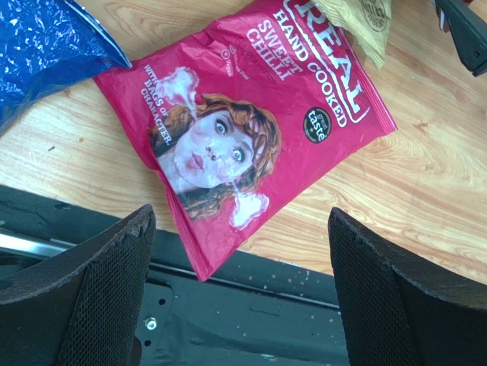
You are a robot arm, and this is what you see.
### how much further forward from the gripper tips to the magenta bag at (249,128)
The magenta bag at (249,128) is 15.2 cm ahead.

### How much do the fingers need to go left or right to get in line with the magenta bag at (249,128)?
Maybe 0.5 cm to the right.

